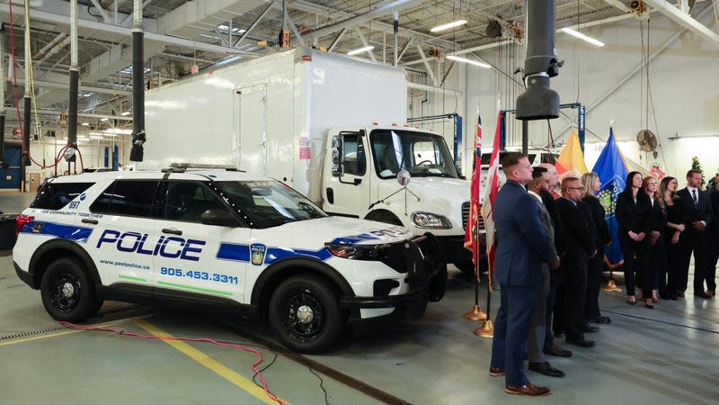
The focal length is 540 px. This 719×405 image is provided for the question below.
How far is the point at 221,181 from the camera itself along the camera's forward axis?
5.54 metres

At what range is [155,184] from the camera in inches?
222

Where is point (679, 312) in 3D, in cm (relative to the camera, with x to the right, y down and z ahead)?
(395, 136, 671)

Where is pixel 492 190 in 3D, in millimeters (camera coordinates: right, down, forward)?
(1319, -120, 5363)

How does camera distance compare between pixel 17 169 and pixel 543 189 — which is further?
pixel 17 169

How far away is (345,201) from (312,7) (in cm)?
1151

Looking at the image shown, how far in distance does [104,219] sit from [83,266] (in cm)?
59

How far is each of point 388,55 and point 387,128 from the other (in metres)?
17.9

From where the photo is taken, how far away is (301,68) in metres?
7.86

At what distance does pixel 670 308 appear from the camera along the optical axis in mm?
6930

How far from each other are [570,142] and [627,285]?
10.9 feet

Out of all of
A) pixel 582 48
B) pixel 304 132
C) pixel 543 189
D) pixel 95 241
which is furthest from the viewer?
pixel 582 48

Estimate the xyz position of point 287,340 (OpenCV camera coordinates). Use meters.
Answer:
(-0.65, 1.24, 4.89)

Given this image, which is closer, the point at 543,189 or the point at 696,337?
the point at 543,189

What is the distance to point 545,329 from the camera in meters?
5.02

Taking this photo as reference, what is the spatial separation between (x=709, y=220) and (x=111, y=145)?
167 feet

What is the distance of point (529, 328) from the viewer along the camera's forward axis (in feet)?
14.1

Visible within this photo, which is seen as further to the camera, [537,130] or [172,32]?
[537,130]

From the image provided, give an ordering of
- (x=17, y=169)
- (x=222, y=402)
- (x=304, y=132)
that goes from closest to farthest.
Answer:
(x=222, y=402) → (x=304, y=132) → (x=17, y=169)

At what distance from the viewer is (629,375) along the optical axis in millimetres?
4531

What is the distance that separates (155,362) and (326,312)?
5.01 feet

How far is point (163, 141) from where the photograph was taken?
436 inches

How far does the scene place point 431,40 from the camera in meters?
23.1
